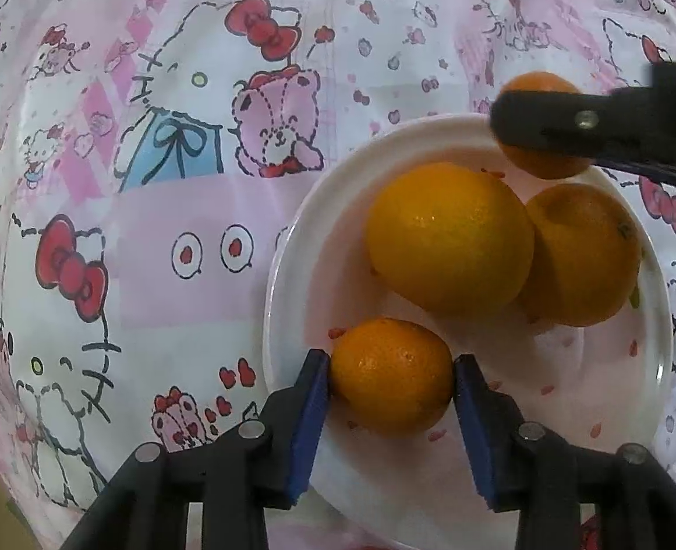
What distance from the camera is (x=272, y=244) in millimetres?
142

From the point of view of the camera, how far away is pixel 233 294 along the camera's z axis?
0.453ft

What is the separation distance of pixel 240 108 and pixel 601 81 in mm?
229

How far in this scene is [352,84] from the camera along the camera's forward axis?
157 millimetres

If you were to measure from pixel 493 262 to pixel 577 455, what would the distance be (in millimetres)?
64

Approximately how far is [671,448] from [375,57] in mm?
283

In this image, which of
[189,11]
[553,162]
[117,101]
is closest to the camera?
[553,162]

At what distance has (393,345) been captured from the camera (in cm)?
10.8

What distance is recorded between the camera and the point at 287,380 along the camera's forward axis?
0.120 meters

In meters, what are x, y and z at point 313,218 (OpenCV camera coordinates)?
(-0.009, -0.021, 0.133)

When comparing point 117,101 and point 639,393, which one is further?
point 117,101

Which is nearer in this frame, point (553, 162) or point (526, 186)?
point (553, 162)

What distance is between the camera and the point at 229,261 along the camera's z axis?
0.456ft

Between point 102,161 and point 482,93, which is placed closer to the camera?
point 102,161

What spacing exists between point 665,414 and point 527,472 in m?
0.167

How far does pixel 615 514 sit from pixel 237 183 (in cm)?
16.5

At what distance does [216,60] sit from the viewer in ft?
0.511

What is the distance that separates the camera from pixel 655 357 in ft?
0.417

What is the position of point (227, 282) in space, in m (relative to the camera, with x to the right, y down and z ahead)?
(-0.044, 0.003, 0.138)

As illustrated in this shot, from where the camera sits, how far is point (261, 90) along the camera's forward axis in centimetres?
15.4

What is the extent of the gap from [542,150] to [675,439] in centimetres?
19.5

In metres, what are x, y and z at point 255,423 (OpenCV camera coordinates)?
(-0.021, 0.036, 0.081)

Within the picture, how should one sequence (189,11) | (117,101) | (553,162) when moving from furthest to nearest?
(189,11), (117,101), (553,162)
